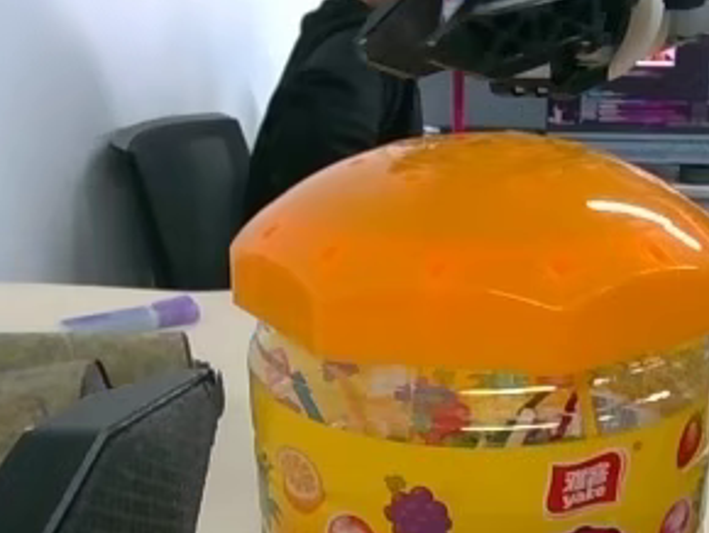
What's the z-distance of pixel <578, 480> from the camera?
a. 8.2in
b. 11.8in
a
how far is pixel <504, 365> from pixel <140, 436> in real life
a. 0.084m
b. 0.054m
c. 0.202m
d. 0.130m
d
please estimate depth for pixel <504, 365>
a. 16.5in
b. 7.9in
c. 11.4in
b
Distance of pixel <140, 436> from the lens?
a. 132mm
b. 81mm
b
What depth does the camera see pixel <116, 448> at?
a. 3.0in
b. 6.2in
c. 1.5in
a
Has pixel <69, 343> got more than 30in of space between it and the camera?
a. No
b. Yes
a
